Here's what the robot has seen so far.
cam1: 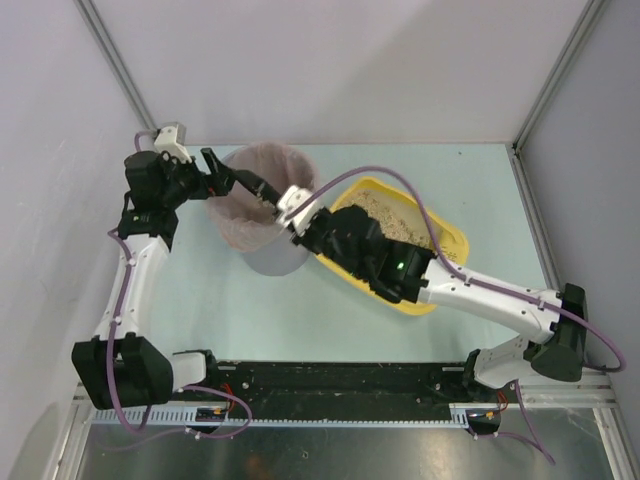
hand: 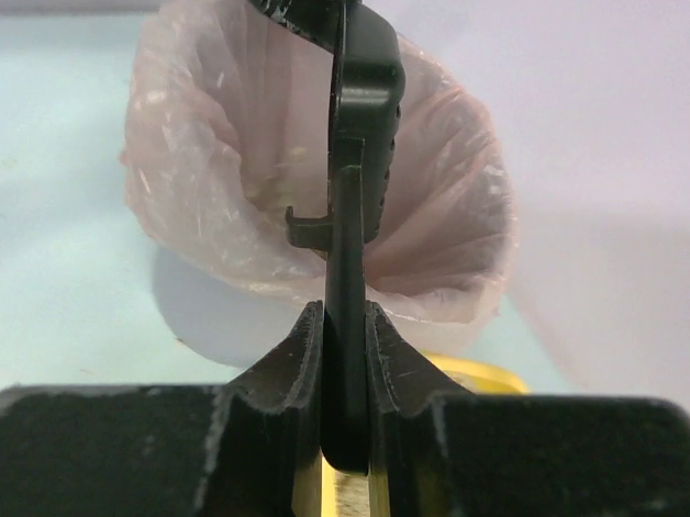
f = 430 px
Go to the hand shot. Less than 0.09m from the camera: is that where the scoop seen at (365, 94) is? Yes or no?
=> No
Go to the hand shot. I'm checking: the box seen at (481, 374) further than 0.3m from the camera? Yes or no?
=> Yes
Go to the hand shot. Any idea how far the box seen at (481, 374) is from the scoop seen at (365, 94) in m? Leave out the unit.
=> 0.293
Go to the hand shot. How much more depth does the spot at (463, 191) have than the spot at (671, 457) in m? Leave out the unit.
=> 0.275
